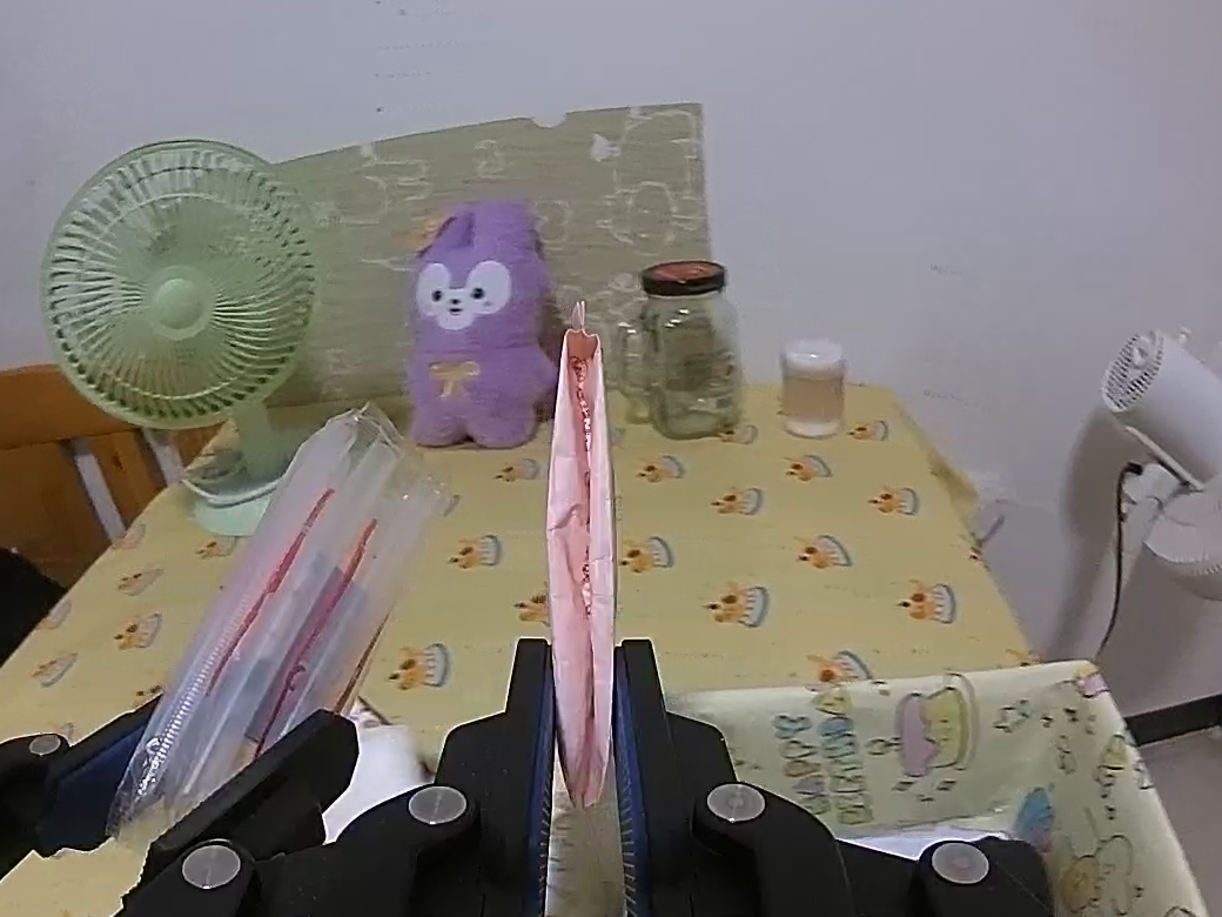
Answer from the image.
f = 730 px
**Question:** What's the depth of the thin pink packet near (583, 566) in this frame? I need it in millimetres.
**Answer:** 113

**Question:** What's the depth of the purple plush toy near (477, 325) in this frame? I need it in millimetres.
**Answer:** 609

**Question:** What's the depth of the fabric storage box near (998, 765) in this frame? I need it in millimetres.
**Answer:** 228

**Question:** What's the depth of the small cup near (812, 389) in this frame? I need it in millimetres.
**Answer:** 581

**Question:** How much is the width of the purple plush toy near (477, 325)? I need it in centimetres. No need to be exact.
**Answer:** 12

